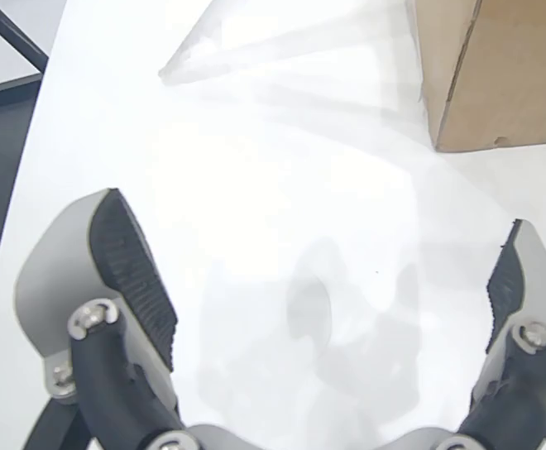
How far is point <356, 322> from point <459, 42> (centimetres)?
Roughly 15 centimetres.
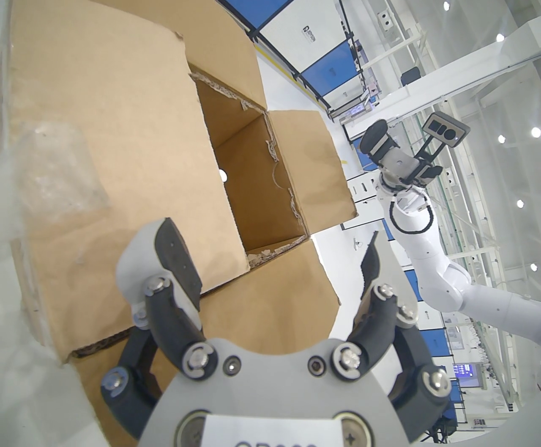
How far is point <140, 234> from point <303, 6> (centimetres)?
Roughly 327 centimetres.
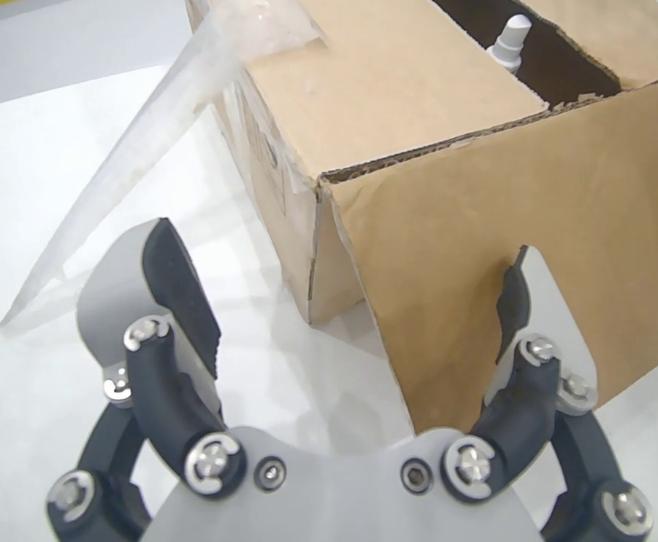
How far is point <128, 31> from point <433, 260> (centimetres)?
Roughly 171 centimetres.
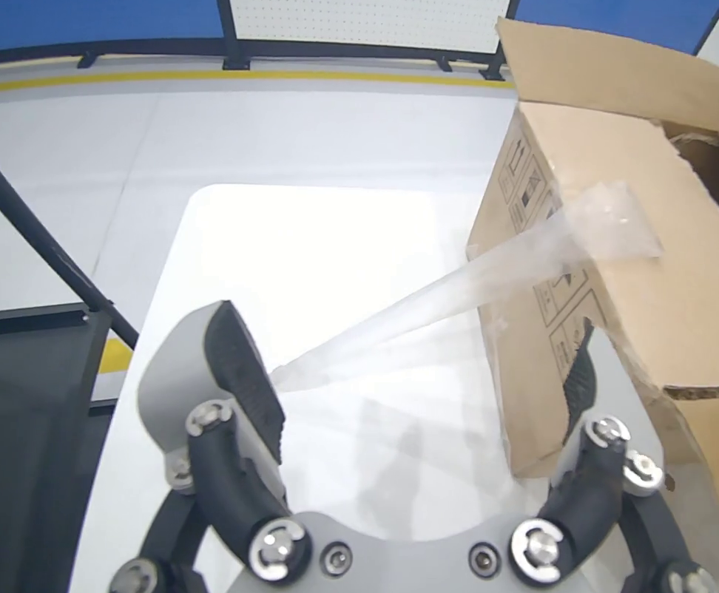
How far is the table at pixel <284, 254> from the box at pixel <669, 276> (centimetres)?
Roughly 32 centimetres.
